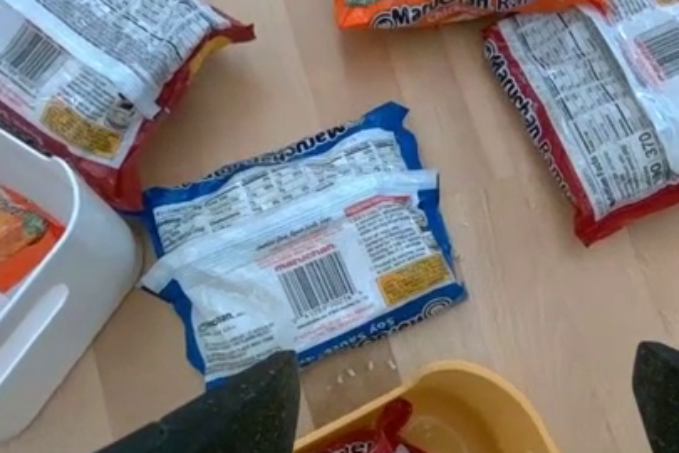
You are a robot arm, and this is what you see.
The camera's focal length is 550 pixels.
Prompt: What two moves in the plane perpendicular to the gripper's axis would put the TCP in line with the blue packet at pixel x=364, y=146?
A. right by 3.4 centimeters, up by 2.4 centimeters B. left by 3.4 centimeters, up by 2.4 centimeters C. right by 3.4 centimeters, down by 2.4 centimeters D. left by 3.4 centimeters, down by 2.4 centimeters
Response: B

